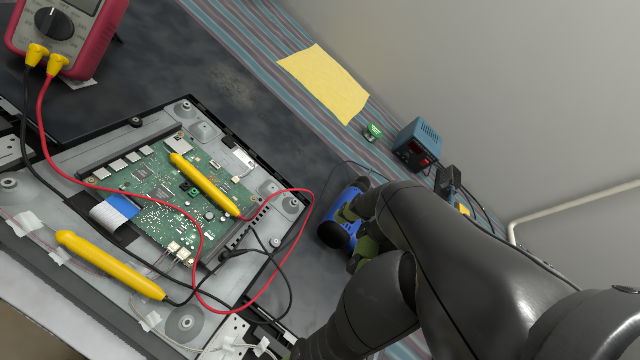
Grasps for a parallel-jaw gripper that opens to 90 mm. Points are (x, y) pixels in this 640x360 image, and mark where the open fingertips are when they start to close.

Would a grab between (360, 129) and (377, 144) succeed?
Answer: Yes

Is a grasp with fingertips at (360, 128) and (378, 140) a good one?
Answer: Yes

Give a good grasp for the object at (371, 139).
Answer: [[361, 126], [378, 144]]

